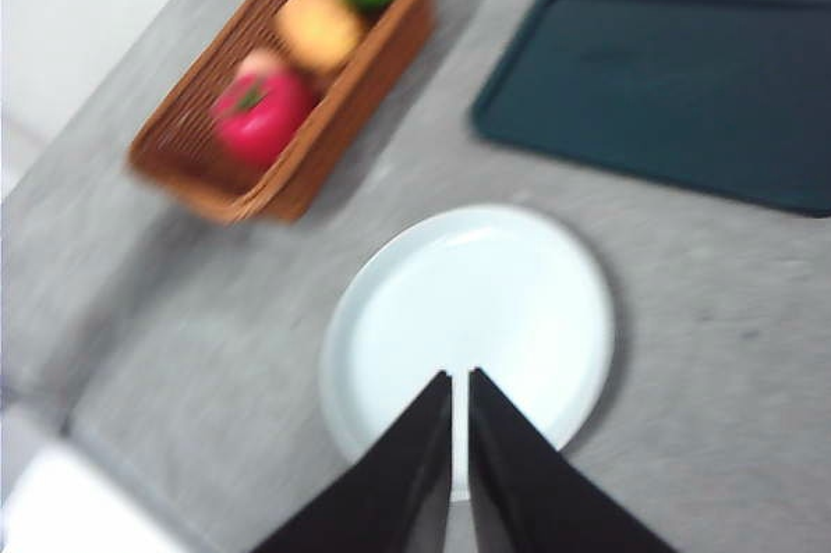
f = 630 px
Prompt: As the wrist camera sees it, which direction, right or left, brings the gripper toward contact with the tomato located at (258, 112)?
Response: left

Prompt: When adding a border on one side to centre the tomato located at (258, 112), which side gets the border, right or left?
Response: left

